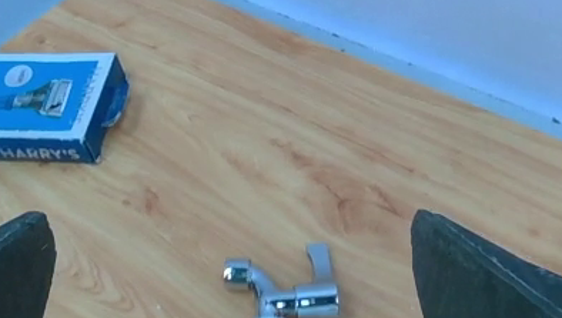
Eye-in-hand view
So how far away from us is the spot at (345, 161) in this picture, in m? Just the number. 0.524
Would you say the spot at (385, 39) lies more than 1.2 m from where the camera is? Nope.
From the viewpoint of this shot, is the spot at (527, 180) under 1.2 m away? Yep.
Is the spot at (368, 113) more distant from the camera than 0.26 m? Yep.
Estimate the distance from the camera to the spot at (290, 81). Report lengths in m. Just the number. 0.589
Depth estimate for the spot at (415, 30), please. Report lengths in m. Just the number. 0.580
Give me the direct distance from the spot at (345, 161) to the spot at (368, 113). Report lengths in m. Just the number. 0.060
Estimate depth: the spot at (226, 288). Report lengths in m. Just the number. 0.451
